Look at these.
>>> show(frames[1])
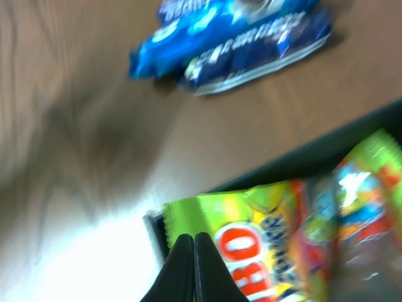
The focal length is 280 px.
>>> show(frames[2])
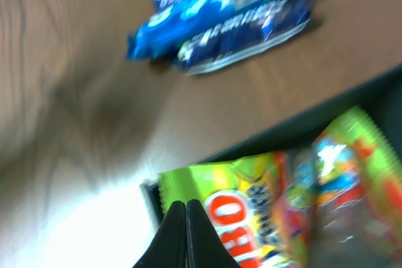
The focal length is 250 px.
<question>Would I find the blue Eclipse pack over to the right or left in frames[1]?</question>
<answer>right</answer>
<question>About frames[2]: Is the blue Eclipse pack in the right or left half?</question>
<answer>right</answer>
